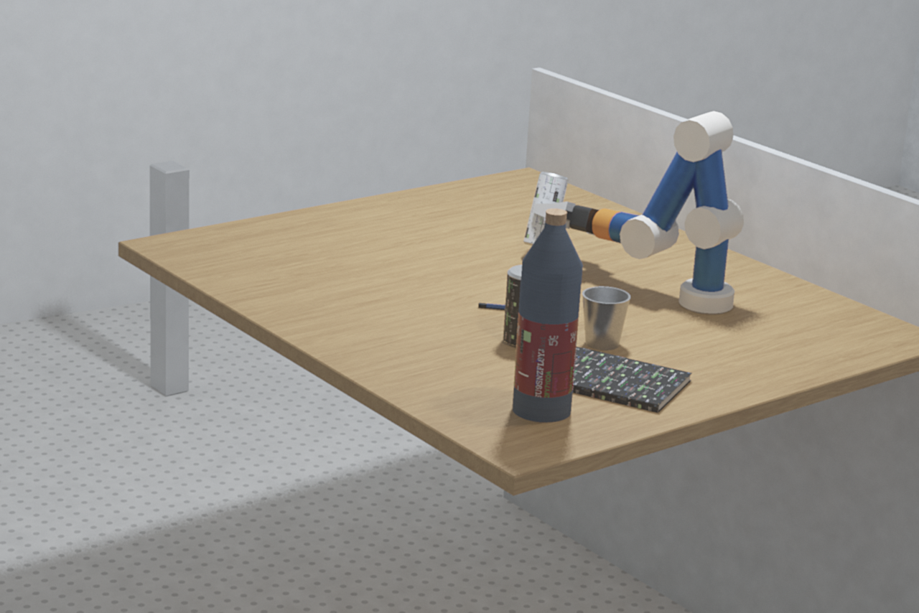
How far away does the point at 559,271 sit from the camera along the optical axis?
2794 millimetres

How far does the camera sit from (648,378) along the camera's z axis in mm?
3017

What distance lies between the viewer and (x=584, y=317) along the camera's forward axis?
3.15 meters

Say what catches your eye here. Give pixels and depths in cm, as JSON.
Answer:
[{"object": "bottle", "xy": [548, 324], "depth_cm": 282.0}]

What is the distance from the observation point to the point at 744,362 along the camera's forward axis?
313.6 centimetres

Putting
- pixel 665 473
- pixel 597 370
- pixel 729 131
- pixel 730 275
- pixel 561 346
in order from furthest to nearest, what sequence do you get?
pixel 665 473
pixel 730 275
pixel 729 131
pixel 597 370
pixel 561 346

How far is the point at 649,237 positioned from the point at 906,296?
450 millimetres

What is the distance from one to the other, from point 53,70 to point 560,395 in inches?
100.17

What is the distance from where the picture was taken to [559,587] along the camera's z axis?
3.99 metres

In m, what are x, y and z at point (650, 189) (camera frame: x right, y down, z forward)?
(0.370, -0.227, 3.793)

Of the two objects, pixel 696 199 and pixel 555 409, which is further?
pixel 696 199

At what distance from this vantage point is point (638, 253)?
3.33 meters

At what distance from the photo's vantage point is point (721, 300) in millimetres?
3318

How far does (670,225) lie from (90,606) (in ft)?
4.55

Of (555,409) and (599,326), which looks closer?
(555,409)

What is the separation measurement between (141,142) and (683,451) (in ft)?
6.53

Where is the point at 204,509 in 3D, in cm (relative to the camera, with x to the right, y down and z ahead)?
(-55.1, 43.8, 423.1)

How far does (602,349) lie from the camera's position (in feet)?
10.33
